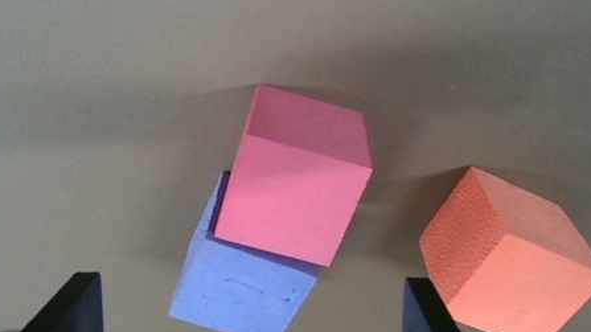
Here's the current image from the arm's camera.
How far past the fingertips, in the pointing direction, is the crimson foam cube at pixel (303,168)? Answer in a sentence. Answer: The forward distance from the fingertips along the approach axis to the crimson foam cube at pixel (303,168) is 6.9 cm.
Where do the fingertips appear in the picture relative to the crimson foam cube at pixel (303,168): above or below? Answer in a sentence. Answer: In the picture, the fingertips are below the crimson foam cube at pixel (303,168).
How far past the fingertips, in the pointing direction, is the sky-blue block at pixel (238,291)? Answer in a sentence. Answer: The forward distance from the fingertips along the approach axis to the sky-blue block at pixel (238,291) is 9.7 cm.
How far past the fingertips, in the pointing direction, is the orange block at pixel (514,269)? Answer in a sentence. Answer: The forward distance from the fingertips along the approach axis to the orange block at pixel (514,269) is 8.4 cm.
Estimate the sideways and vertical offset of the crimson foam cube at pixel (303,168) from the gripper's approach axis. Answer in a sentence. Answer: To line the gripper up with the crimson foam cube at pixel (303,168) in its own frame, it should move 1.8 cm right and 2.9 cm up.
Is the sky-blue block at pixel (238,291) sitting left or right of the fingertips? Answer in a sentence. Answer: The sky-blue block at pixel (238,291) lies to the gripper's left.
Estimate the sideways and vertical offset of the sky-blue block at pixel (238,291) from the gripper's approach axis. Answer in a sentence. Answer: The in-plane displacement from the gripper axis to the sky-blue block at pixel (238,291) amounts to 1.4 cm left and 4.1 cm down.
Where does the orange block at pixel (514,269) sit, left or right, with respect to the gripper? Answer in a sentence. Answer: To line up with the orange block at pixel (514,269), the gripper must shift right.
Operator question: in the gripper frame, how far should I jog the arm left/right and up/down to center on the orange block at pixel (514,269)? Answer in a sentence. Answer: In gripper coordinates, pointing the fingers straight at the orange block at pixel (514,269) calls for a shift of 12.3 cm right and 2.4 cm down.
